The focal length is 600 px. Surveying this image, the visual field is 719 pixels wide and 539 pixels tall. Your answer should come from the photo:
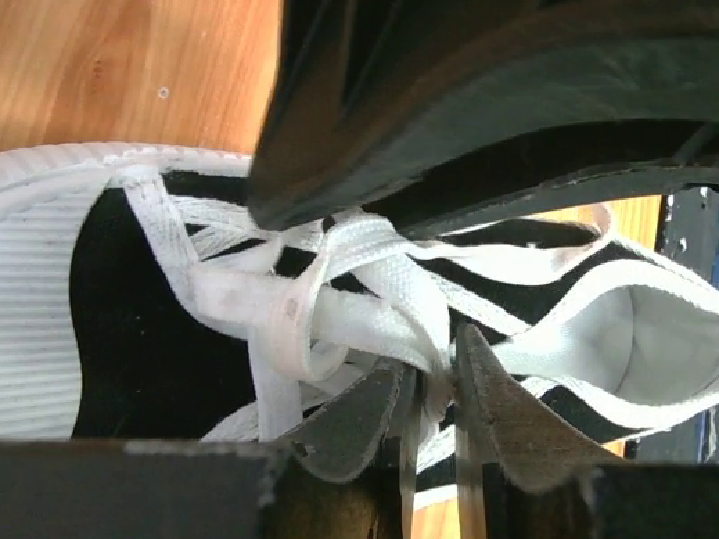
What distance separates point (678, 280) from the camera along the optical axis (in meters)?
0.172

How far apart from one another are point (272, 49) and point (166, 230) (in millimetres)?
83

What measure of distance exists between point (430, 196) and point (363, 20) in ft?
0.107

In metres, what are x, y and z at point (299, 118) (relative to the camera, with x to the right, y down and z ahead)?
(-0.010, -0.028, 0.111)

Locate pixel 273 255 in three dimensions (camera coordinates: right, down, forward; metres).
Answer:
(-0.017, -0.003, 0.125)

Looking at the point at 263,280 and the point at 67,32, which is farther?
the point at 67,32

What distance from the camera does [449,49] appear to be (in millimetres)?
78

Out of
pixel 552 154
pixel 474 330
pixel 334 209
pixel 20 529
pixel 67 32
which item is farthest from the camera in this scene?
pixel 67 32

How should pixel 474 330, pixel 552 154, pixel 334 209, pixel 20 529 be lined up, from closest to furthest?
pixel 20 529, pixel 552 154, pixel 334 209, pixel 474 330

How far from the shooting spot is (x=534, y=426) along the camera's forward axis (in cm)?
8.3

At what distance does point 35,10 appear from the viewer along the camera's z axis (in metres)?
0.152

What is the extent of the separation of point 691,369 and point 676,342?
0.011m

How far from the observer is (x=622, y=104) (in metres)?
0.057

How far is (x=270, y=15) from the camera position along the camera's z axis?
7.28 inches

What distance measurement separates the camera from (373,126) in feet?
0.289

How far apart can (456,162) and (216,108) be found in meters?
0.097

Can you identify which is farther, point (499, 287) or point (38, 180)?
point (499, 287)

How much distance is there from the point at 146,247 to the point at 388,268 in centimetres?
5.0

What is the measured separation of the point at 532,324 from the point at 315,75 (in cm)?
9.0

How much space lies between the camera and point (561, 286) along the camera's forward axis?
162 mm

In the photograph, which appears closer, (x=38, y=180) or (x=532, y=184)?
(x=532, y=184)

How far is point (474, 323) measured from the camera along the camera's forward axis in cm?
15.3

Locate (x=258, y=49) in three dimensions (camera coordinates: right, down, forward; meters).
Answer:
(-0.029, -0.065, 0.183)
